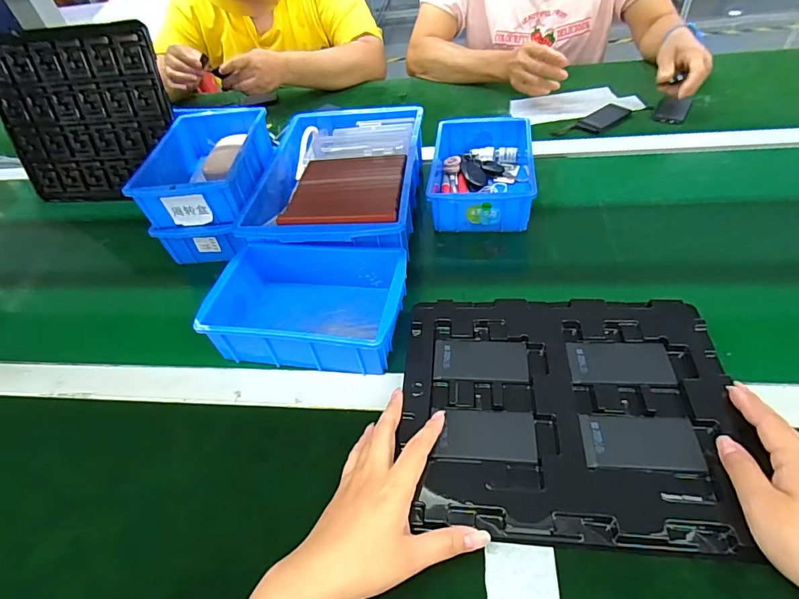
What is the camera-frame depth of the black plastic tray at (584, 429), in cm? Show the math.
Edge pixels: (397, 446), (762, 446)
Actual size across the view ~ 31.5 cm
Size in the image = 762 - 397 = 365 px
Focal length ~ 440 px
Depth = focal length * actual size / size in the image = 440 * 31.5 / 365 = 38.0 cm
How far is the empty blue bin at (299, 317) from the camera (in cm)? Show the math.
Edge pixels: (206, 295), (400, 311)
Actual size across the view ~ 21.1 cm
Size in the image = sqrt((400 - 206)**2 + (311 - 295)**2) = 195 px
Depth = focal length * actual size / size in the image = 440 * 21.1 / 195 = 47.6 cm
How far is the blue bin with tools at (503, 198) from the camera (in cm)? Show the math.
Edge pixels: (482, 118), (482, 232)
Actual size across the view ~ 16.0 cm
Size in the image = 232 - 118 = 114 px
Depth = focal length * actual size / size in the image = 440 * 16.0 / 114 = 61.8 cm
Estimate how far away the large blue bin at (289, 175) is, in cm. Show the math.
Edge pixels: (234, 227), (413, 227)
Actual size across the view ~ 24.9 cm
Size in the image = 413 - 234 = 179 px
Depth = focal length * actual size / size in the image = 440 * 24.9 / 179 = 61.2 cm
